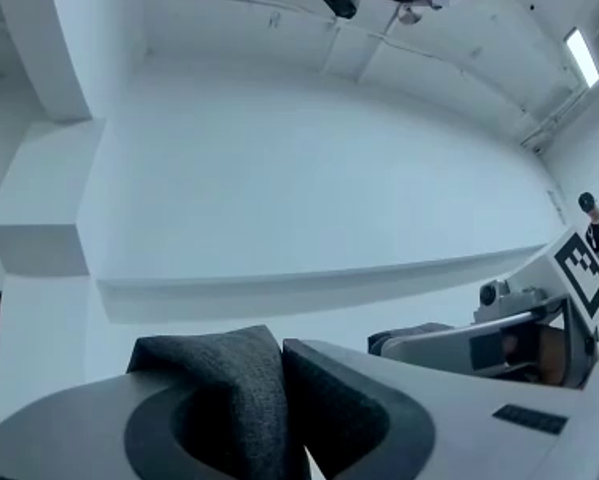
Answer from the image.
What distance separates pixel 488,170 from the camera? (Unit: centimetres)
Around 195.9 cm.
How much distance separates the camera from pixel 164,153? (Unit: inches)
Roughly 40.1 in from the viewpoint.
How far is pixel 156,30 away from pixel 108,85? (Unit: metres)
The distance is about 0.762 m.
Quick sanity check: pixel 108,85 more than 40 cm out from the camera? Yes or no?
Yes
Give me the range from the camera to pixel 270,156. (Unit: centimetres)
It's 120.5 cm away.
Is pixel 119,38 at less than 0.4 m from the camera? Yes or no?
No
